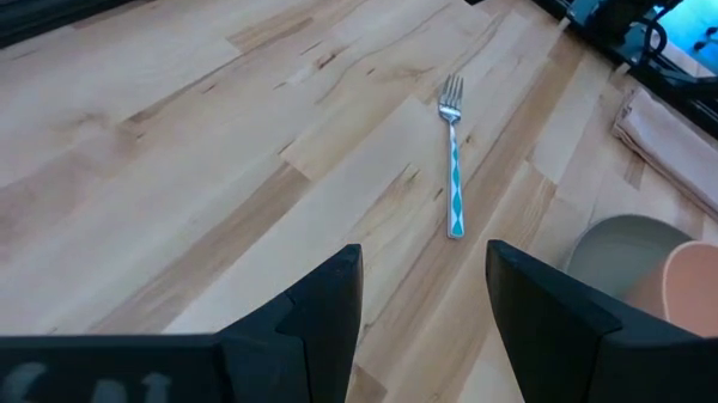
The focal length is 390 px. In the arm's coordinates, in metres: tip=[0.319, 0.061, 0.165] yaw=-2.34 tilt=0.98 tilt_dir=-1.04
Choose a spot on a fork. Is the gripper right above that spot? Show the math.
Fork: at (452, 151)
Going straight down, the gripper lands at: (306, 361)
Gap right in the picture ≈ 0.114 m
Gap up in the picture ≈ 0.188 m
Picture right, in the arm's axes = (cos(yaw), sin(yaw)) = (cos(-2.34), sin(-2.34)) = (-0.696, -0.718)
Picture up, in the arm's axes = (-sin(yaw), cos(yaw)) = (0.718, -0.696)
Move = gap right · picture right + gap up · picture up = 0.114 · (-0.696, -0.718) + 0.188 · (0.718, -0.696) = (0.056, -0.213) m
Goal = tip + move = (0.319, 0.061) + (0.056, -0.213) = (0.375, -0.152) m
Distance to move = √(0.056² + (-0.213)²) = 0.220 m
Lined up (within 0.02 m)? 0.220 ≥ 0.02, so no
